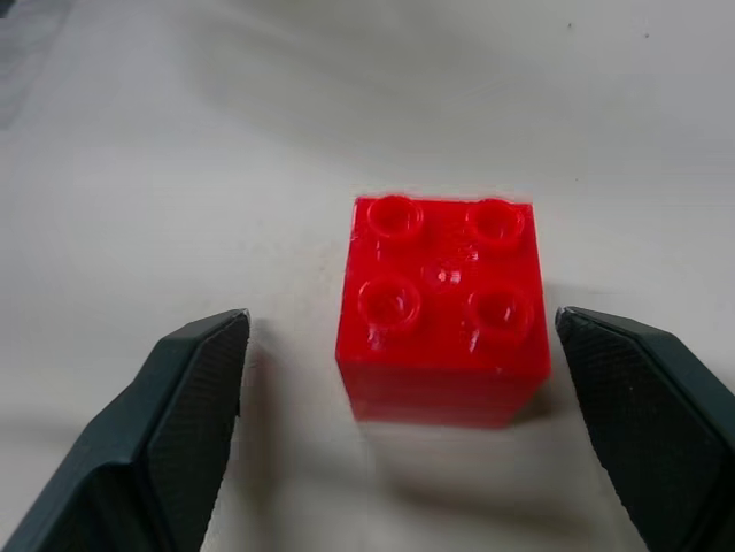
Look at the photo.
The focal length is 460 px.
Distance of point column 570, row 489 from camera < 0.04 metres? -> no
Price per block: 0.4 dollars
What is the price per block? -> The price per block is 0.4 dollars.
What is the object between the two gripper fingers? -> A red toy building block
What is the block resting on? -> The block is resting on a whitish surface.
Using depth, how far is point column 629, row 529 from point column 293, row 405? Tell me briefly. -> My estimate is 0.069 metres.
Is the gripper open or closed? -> The gripper is open.
